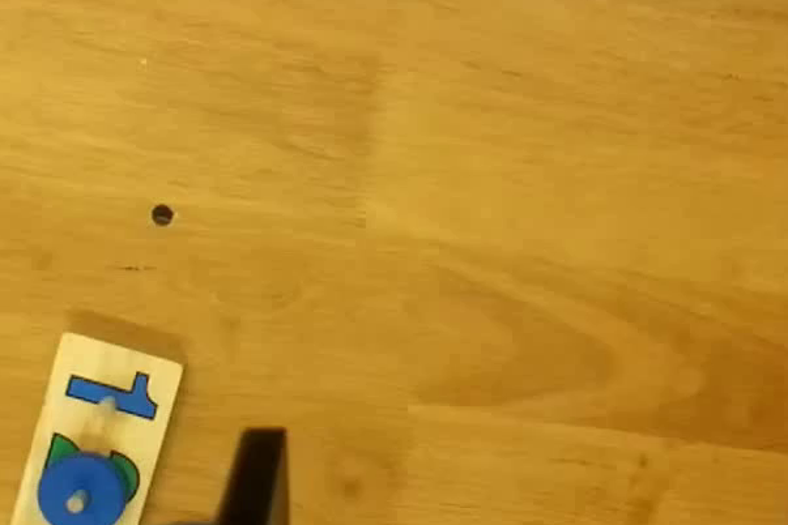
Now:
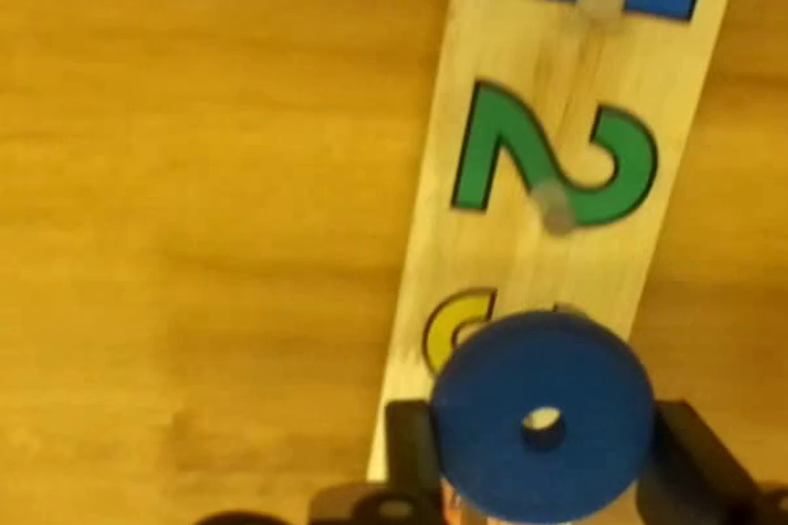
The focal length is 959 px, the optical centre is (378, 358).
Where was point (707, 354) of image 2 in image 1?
out of view
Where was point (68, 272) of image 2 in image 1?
out of view
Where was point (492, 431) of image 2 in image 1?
out of view
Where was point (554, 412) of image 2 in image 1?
out of view
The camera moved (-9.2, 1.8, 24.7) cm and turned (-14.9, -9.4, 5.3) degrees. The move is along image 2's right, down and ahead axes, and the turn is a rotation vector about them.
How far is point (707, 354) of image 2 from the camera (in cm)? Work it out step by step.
Same point in image 1: out of view, so can't triangulate
Estimated depth ≈ 23.1 cm
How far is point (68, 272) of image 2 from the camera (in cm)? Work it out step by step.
Same point in image 1: out of view, so can't triangulate
Estimated depth ≈ 22.8 cm
